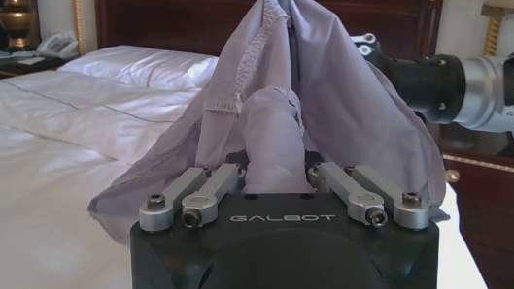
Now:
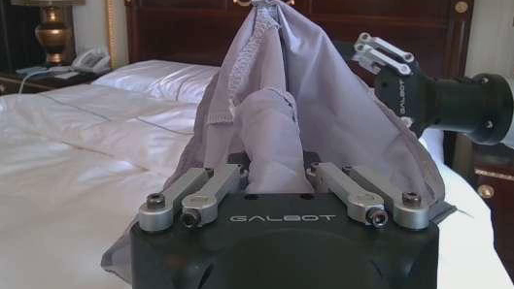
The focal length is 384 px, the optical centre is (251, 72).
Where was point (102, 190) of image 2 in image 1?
[68, 181]
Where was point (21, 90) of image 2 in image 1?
out of view
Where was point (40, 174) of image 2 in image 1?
[1, 165]
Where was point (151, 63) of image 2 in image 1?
[120, 49]
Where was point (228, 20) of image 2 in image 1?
[202, 5]
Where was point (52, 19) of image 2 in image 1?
[15, 2]
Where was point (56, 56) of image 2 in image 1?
[20, 41]
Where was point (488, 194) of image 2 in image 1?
[453, 178]
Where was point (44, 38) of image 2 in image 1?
[6, 21]
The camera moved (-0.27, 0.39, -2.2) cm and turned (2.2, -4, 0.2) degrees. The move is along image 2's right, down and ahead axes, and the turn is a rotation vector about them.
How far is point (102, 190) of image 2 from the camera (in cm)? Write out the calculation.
Match in image 1: (68, 181)
Lens distortion: small
Without the rotation = (68, 181) rotated by (-2.2, 4, -0.2) degrees = (98, 194)
Shift in x = 98 - 102 = -4 px, too small to triangulate
Depth ~ 97.5 cm
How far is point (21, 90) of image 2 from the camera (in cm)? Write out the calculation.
Match in image 1: out of view, so can't triangulate
Depth ~ 219.9 cm
